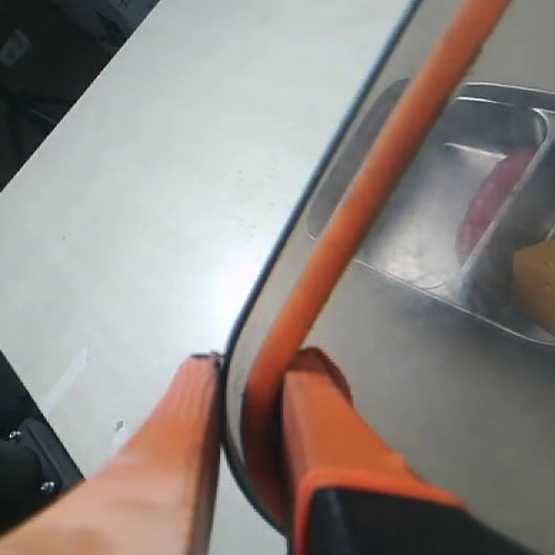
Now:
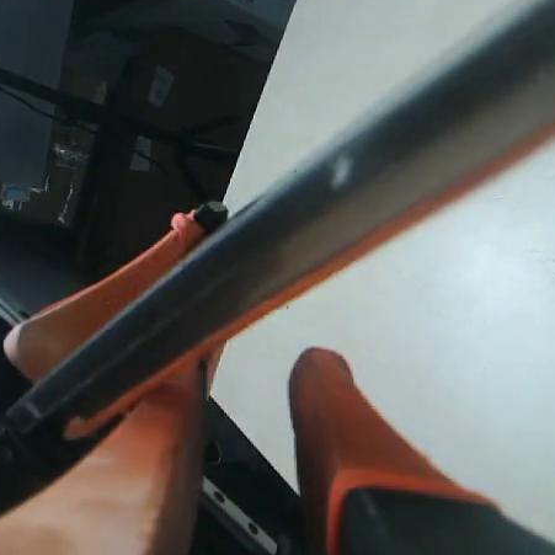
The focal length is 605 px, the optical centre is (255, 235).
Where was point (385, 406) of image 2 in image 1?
[114, 314]
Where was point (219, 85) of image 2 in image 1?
[74, 69]
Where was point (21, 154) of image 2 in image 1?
out of view
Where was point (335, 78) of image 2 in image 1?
[162, 76]
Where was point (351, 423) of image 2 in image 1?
on the gripper
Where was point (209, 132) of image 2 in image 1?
[50, 106]
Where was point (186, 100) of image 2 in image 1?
[37, 70]
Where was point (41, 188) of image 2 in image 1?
out of view
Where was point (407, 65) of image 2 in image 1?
[214, 82]
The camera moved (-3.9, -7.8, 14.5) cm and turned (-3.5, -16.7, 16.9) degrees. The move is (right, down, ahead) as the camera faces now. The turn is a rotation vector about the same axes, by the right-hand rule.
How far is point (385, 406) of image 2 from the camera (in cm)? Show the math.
In image 1: (114, 314)
Lens distortion: small
Without the rotation = (114, 314) rotated by (3.5, 16.7, -16.9) degrees = (314, 287)
Parallax in y = 287 - 406 = -119 px
Pixels from centre = 287 - 235 = 52 px
Depth = (focal length * move down - pixels from centre * move ahead) / parallax = (605 * (-7.8) - 52 * 14.5) / (-119) = (-4719 - 754) / (-119) = -5473 / (-119) = 46.0 cm
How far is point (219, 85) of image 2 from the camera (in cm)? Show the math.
In image 1: (74, 69)
Lens distortion: small
Without the rotation = (74, 69) rotated by (3.5, 16.7, -16.9) degrees = (208, 72)
Parallax in y = 72 - 85 = -13 px
Pixels from centre = 72 - 235 = -163 px
Depth = (focal length * move down - pixels from centre * move ahead) / parallax = (605 * (-7.8) - (-163) * 14.5) / (-13) = (-4719 - (-2363.5)) / (-13) = -2355.5 / (-13) = 181.2 cm
